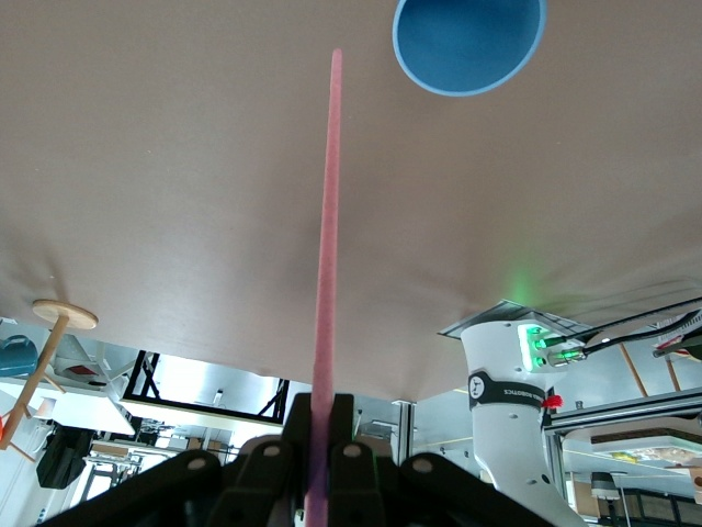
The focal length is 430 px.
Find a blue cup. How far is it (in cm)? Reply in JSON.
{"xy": [459, 48], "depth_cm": 26.5}
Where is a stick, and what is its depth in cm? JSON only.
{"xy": [323, 376], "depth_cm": 14.8}
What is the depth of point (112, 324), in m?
1.003
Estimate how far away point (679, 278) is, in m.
0.583
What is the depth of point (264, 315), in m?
0.856
